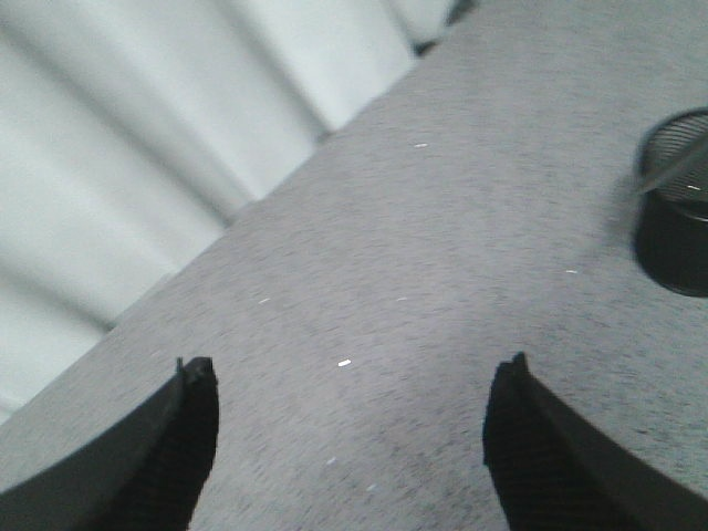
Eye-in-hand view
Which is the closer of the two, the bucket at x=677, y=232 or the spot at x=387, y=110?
The bucket at x=677, y=232, I think.
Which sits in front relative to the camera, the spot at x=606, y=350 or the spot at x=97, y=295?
the spot at x=606, y=350
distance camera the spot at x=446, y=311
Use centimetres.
43.5cm from the camera.
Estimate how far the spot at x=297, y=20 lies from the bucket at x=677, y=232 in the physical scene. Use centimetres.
Just about 34.2cm.
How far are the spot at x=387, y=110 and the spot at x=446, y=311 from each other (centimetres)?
Just about 24.4cm.
